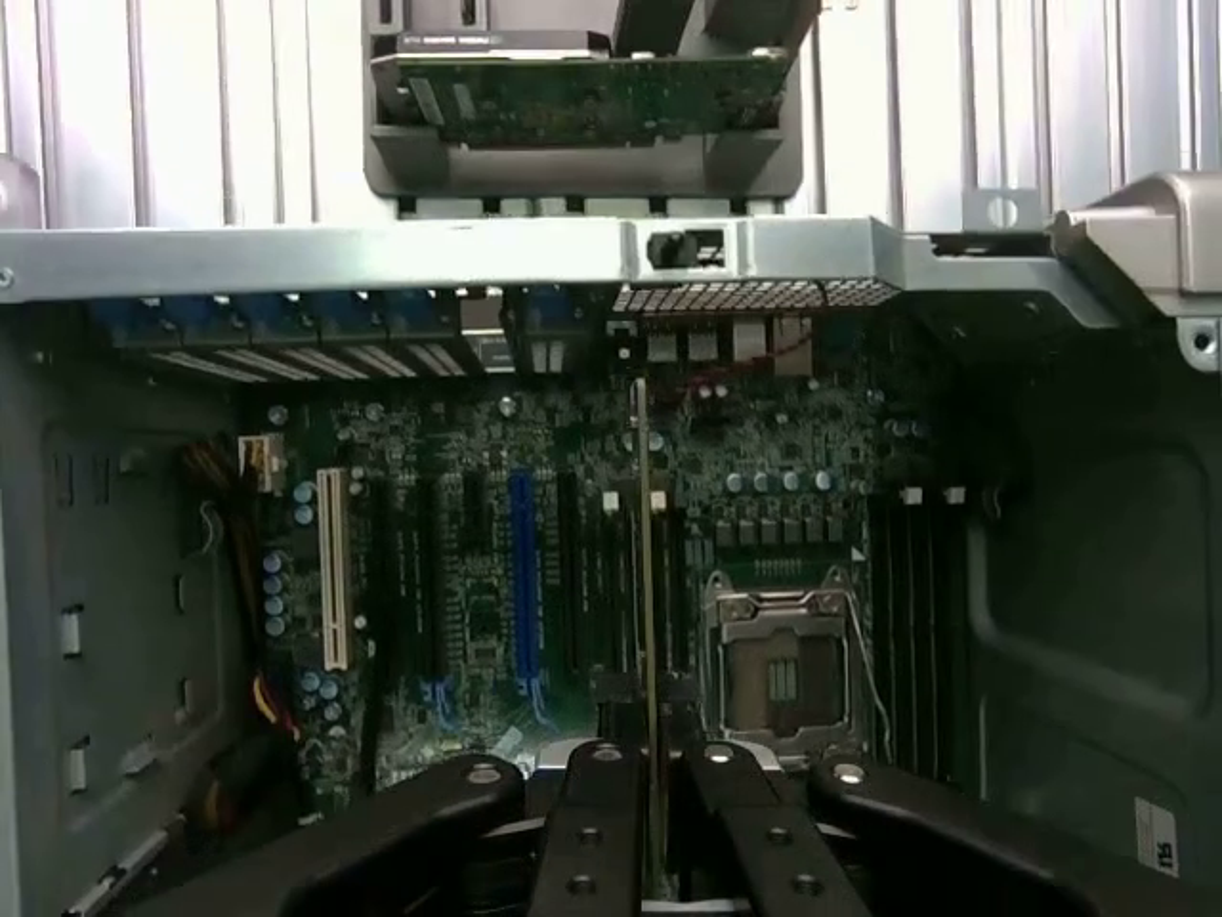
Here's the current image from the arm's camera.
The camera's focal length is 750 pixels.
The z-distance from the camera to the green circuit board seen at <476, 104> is 30.1 centimetres.
